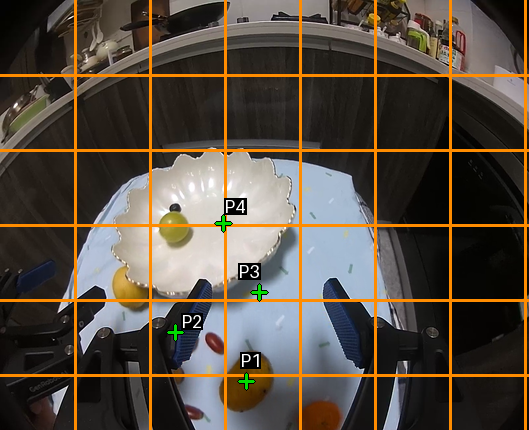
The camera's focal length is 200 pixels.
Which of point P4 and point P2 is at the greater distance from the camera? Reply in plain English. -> Farther: point P4
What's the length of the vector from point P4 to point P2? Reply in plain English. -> My estimate is 27.0 cm.
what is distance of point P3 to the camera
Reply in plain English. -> Point P3 sits about 25.9 cm away.
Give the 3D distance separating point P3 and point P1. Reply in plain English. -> approx 11.9 cm
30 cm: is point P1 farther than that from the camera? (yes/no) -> No.
